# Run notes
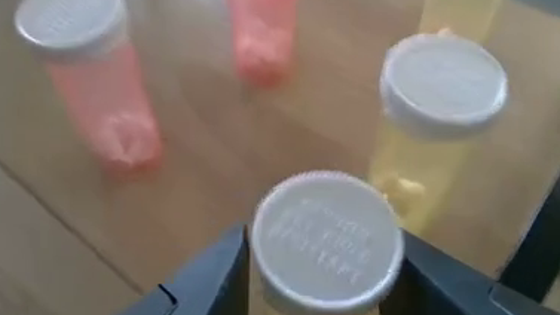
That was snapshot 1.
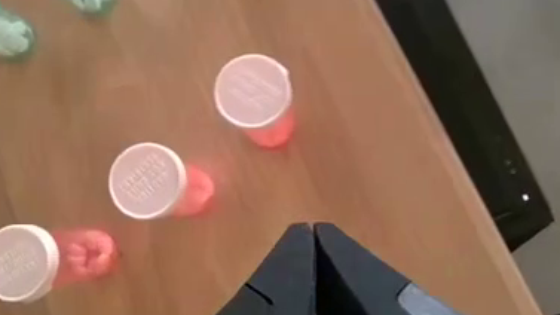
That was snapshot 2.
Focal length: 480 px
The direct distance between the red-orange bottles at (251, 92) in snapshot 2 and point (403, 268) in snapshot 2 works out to 11 cm.
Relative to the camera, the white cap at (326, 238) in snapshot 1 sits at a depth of 8 cm.
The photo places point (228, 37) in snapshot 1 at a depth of 21 cm.
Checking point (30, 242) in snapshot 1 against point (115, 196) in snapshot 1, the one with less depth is point (115, 196) in snapshot 1.
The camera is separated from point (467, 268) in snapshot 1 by 8 cm.
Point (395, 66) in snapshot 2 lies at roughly 23 cm from the camera.
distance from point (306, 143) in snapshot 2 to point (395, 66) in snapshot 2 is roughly 6 cm
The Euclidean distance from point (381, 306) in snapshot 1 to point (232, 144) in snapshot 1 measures 9 cm.
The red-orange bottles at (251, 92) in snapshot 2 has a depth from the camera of 16 cm.
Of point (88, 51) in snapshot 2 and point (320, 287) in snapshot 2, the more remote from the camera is point (88, 51) in snapshot 2.
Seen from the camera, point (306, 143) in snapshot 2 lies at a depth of 22 cm.
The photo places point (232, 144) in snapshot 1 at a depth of 17 cm.
